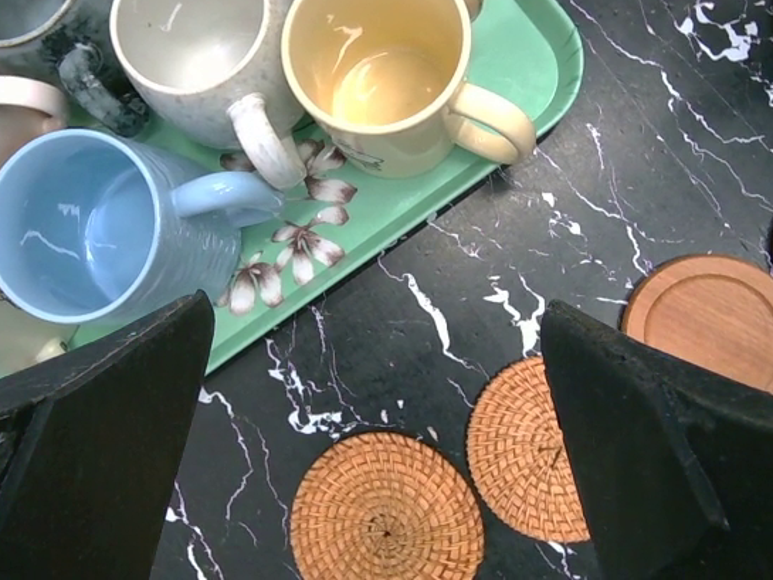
Q: What's the approach distance from the fingertips to the white mug located at (x=199, y=9)?
A: Looks like 7.7 inches.
Q: how much further forward from fingertips to the tan mug located at (x=376, y=48)
A: Around 7.9 inches to go.
Q: Given the gripper's current pointing direction, how far ahead of the fingertips is the light blue mug located at (x=108, y=226)?
A: Approx. 5.5 inches.
Q: Give me the range from the camera to the bigger-looking woven coaster located at (x=385, y=509).
A: 12.0 inches or so.
Q: Sideways move to line up with the white mug located at (x=199, y=9), please.
A: From here, 3.7 inches to the left.
